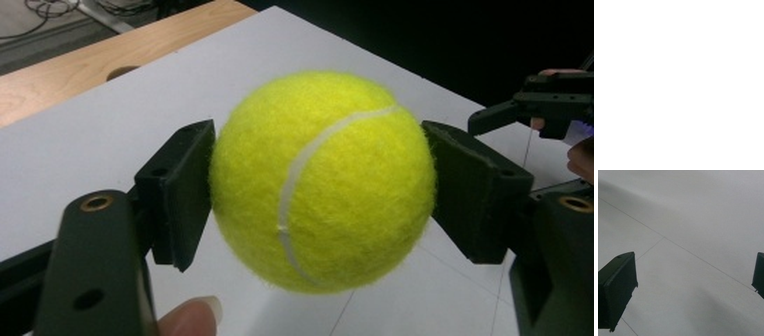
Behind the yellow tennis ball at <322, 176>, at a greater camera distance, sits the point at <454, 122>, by 0.29 meters.
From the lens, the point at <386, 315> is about 0.20 meters away.
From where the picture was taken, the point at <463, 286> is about 0.23 meters away.
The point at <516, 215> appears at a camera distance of 0.08 meters.
